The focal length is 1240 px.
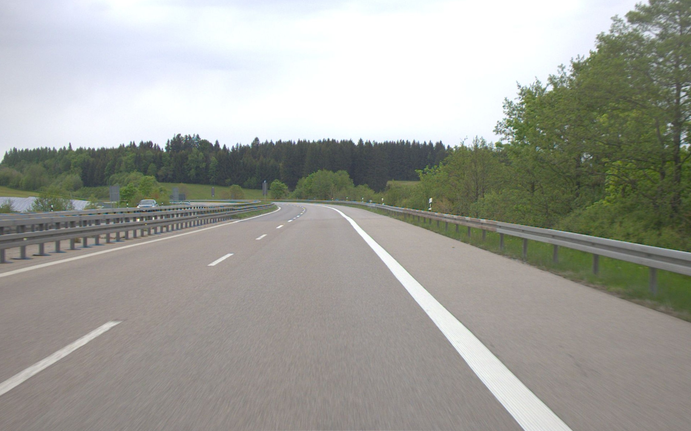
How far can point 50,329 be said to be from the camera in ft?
46.3

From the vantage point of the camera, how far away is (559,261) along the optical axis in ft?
88.6

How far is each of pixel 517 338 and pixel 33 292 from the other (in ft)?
28.9

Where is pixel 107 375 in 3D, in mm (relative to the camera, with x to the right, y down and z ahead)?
(-2032, 1361, 10576)

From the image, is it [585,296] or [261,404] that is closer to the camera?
[261,404]

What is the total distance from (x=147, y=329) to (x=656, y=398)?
6.51 metres

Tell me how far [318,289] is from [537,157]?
39151 millimetres

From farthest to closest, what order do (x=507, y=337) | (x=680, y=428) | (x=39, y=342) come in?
(x=507, y=337) > (x=39, y=342) > (x=680, y=428)

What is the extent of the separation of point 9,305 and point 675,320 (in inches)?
350

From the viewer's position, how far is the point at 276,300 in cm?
1819

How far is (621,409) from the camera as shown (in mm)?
9013

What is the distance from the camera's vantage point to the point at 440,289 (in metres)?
19.9

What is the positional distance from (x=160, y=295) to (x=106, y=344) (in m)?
6.05

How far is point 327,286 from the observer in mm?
20791

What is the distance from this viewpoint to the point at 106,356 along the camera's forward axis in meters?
11.7

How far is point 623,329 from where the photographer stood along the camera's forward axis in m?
14.4

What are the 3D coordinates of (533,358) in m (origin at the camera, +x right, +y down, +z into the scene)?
(1.79, 1.35, 11.80)

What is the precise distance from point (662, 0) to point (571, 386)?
3257 cm

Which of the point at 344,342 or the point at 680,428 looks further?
the point at 344,342

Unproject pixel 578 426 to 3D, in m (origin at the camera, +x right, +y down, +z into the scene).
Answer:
(1.55, 1.40, 8.24)

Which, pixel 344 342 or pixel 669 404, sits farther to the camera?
pixel 344 342

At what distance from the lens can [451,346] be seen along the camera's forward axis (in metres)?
12.6

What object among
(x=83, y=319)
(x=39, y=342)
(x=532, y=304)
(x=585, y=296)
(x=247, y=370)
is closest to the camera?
(x=247, y=370)
